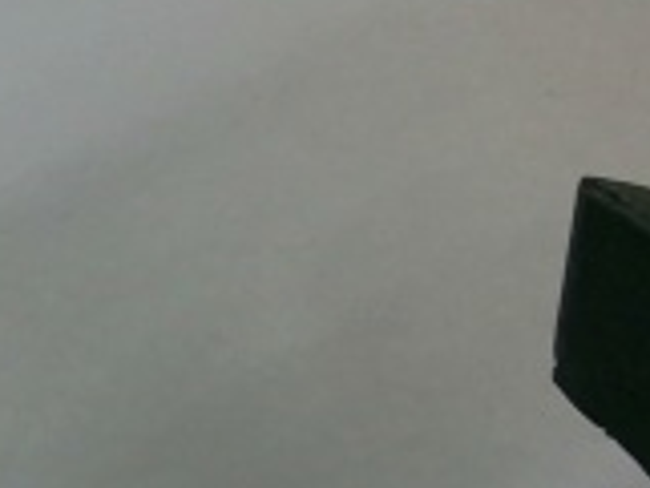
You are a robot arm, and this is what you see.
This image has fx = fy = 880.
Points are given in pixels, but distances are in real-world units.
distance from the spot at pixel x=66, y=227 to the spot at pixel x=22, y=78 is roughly 4.4 centimeters
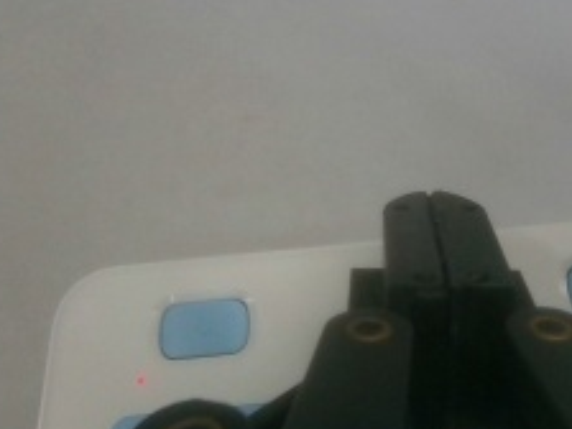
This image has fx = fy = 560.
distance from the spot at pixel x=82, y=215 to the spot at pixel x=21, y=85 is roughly 5.3 centimeters
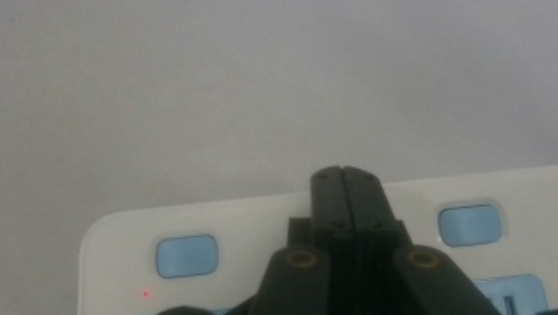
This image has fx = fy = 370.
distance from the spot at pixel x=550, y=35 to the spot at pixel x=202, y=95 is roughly 14.7 centimeters
